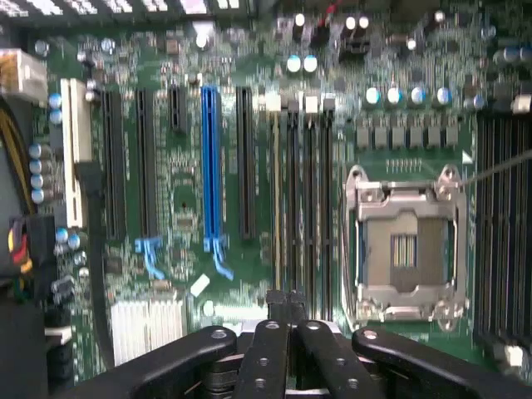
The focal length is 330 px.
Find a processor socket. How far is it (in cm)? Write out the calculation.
Location: (405, 241)
Opposite edges: (405, 182), (405, 319)
Apparent span = 319 − 182 = 137 px
Real span ≈ 8.4 cm
Depth = focal length × real span ÷ apparent span = 330 × 8.4 ÷ 137 = 20.2 cm
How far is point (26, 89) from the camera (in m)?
0.185
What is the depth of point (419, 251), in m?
0.198
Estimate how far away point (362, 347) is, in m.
0.097
